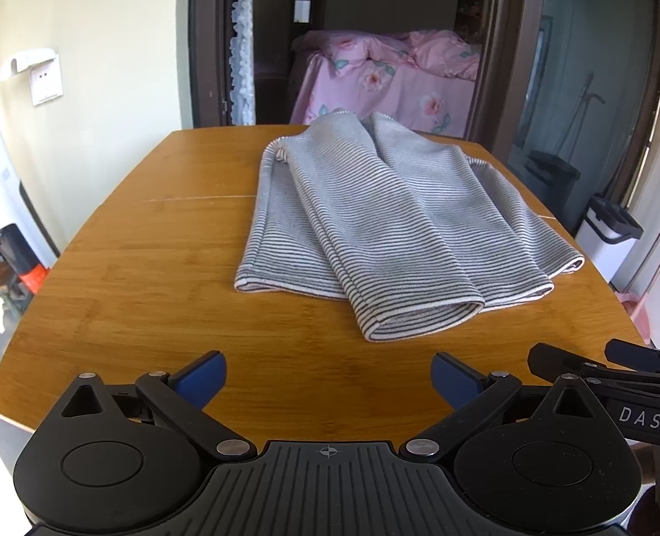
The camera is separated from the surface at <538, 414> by 6.3cm.
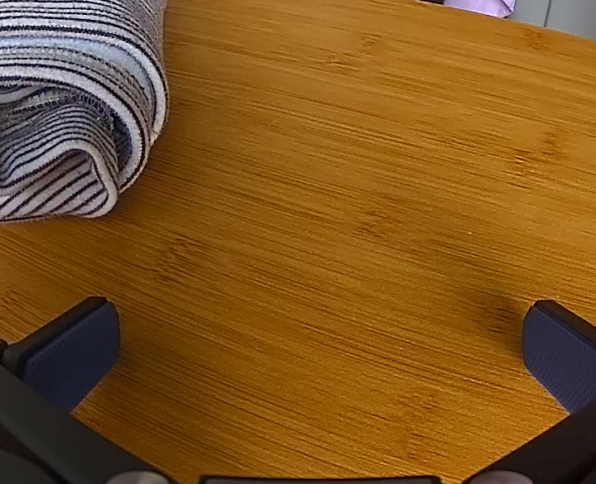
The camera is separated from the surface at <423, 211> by 19.2cm.
